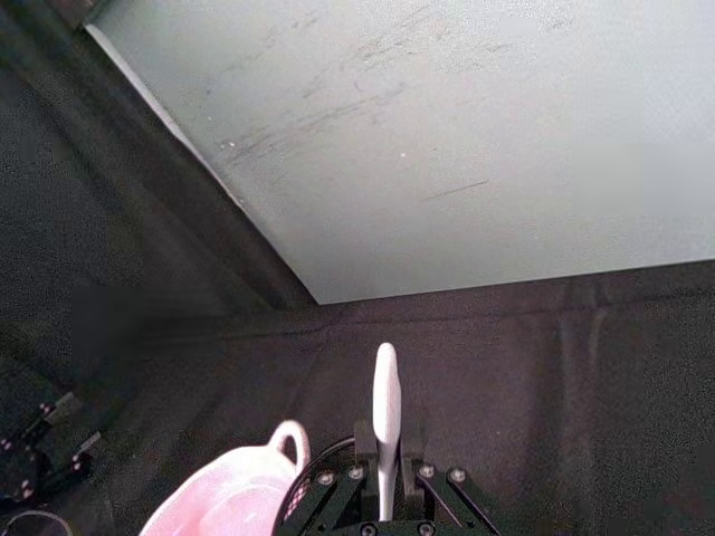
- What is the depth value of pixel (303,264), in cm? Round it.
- Maybe 104 cm.
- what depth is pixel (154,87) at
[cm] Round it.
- That's 84 cm.
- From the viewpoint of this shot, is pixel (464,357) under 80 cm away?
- Yes
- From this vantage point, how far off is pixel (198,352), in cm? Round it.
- 67 cm.
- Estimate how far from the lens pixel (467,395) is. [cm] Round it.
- Its depth is about 35 cm.
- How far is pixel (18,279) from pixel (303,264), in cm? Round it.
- It comes to 55 cm.
